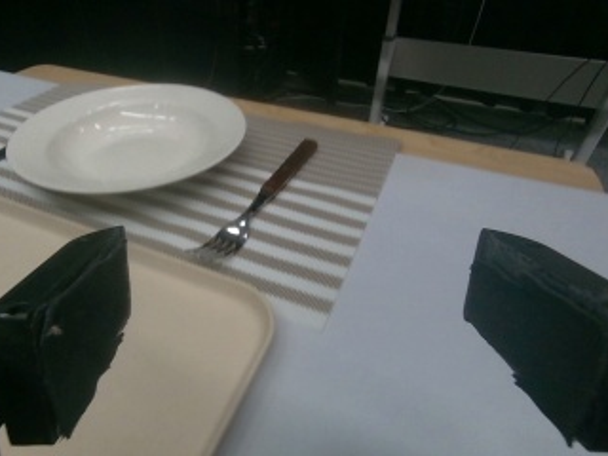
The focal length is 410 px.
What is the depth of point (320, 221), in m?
0.330
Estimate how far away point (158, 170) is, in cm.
37.5
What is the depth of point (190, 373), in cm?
22.6
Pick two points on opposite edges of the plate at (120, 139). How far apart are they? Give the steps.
Physical span: about 20.5 cm
Edge pixels: (7, 152), (243, 126)
Span in the image = sqrt((243 - 7)^2 + (152 - 126)^2) = 237 px
